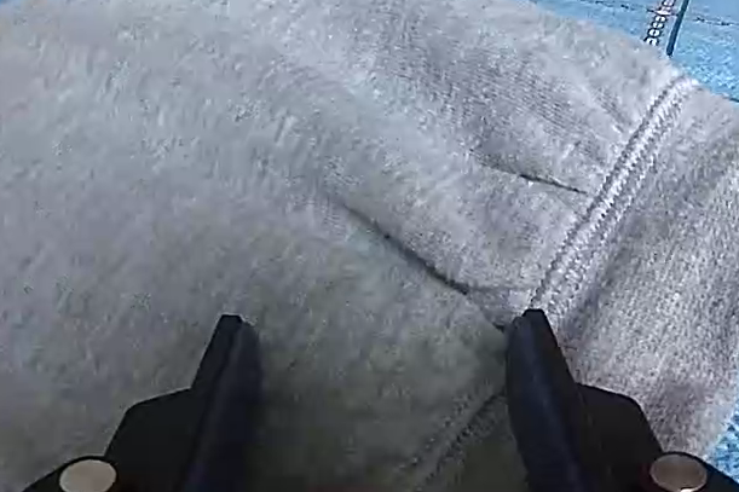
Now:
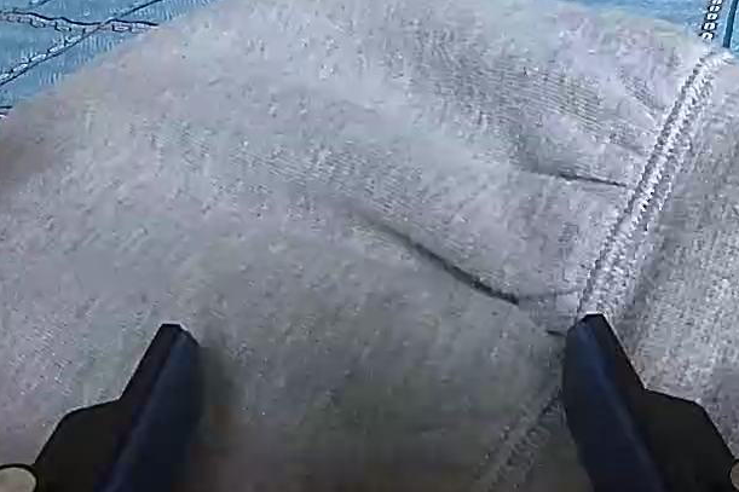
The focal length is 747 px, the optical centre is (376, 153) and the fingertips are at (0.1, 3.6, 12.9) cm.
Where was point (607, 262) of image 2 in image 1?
[563, 264]
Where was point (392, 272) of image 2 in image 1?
[343, 254]
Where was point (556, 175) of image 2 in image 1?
[518, 175]
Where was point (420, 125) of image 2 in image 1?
[381, 105]
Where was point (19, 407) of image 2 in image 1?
out of view
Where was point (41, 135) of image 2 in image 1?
out of view
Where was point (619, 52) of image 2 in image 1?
[593, 62]
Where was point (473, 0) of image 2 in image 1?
out of view
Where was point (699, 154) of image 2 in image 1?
[662, 172]
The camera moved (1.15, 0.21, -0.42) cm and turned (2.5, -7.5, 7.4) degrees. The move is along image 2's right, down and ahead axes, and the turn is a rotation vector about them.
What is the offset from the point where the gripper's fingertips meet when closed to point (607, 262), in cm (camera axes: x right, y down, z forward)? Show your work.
Match in image 1: (563, 264)
Lens distortion: small
Corrected for the turn = (563, 264) rotated by (-2.5, 7.5, -7.4) degrees = (688, 270)
Disparity in x = 688 - 607 = 81 px
Pixels from centre = 688 - 376 = 312 px
Depth = (focal length * move right - pixels from centre * move ahead) / disparity = (747 * 1.15 - 312 * (-0.42)) / 81 = (859.05 - (-131.04)) / 81 = 990.09 / 81 = 12.2 cm
Right of the camera ~ 4.0 cm
Down from the camera ~ 1.9 cm
Offset = (right, down, depth) - fingertips = (4.0, 1.9, 12.2) - (0.1, 3.6, 12.9) = (3.9, -1.7, -0.7) cm
Between the fingers? no
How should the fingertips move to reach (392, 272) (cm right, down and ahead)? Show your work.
Match in image 1: (343, 254)
Lens distortion: small
Corrected for the turn = (343, 254) rotated by (-2.5, 7.5, -7.4) degrees = (456, 285)
Disparity in x = 456 - 392 = 64 px
Pixels from centre = 456 - 376 = 80 px
Depth = (focal length * move right - pixels from centre * move ahead) / disparity = (747 * 1.15 - 80 * (-0.42)) / 64 = (859.05 - (-33.6)) / 64 = 892.65 / 64 = 13.9 cm
Right of the camera = (x - centre x) * depth / focal length = (392 - 376) * 13.9 / 747 = 0.3 cm
Down from the camera = (y - centre y) * depth / focal length = (272 - 153) * 13.9 / 747 = 2.2 cm
Offset = (right, down, depth) - fingertips = (0.3, 2.2, 13.9) - (0.1, 3.6, 12.9) = (0.2, -1.4, 1.0) cm
Between the fingers? maybe
